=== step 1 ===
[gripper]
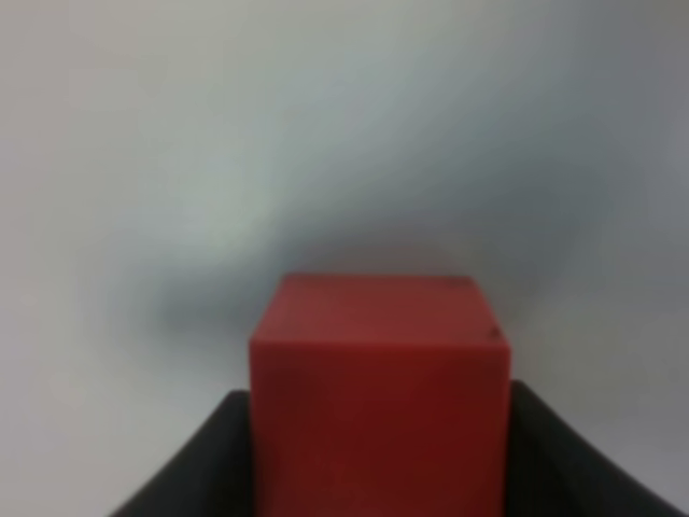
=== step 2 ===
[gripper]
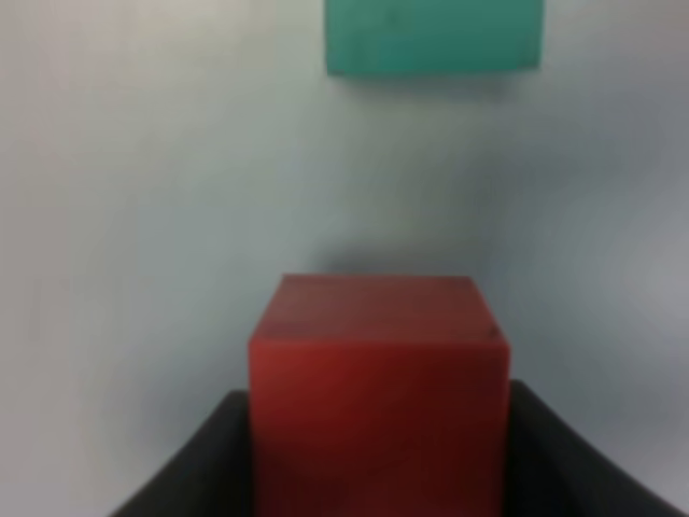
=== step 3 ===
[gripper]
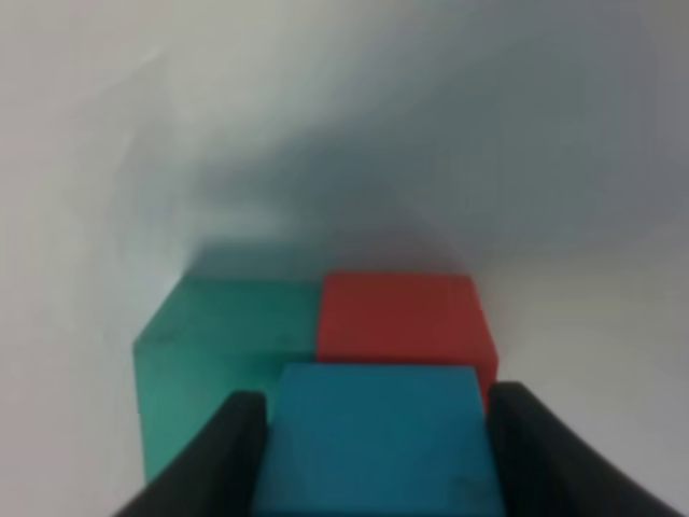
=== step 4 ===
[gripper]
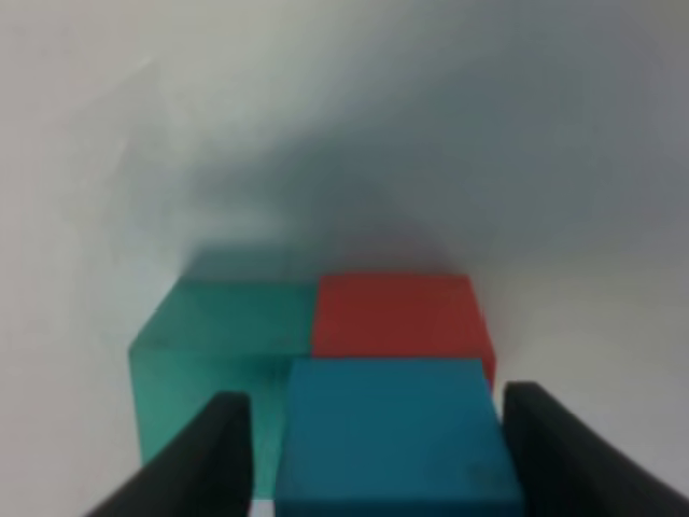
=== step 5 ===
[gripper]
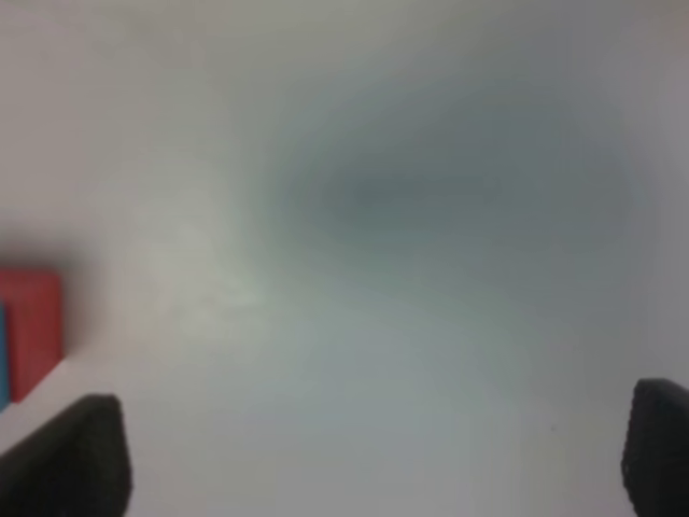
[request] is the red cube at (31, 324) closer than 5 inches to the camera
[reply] No
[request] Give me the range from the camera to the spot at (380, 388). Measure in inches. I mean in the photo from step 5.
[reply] Depth: 10.9 inches.
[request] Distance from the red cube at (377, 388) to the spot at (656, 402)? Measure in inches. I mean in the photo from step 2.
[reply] 4.9 inches
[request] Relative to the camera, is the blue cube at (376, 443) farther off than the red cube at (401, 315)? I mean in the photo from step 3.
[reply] No
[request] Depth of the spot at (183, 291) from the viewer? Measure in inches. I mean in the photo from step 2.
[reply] Approximately 6.6 inches.
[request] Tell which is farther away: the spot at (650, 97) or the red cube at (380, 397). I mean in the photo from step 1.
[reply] The spot at (650, 97) is the more distant one.
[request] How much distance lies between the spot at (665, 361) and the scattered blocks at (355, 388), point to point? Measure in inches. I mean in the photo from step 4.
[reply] Roughly 3.9 inches.
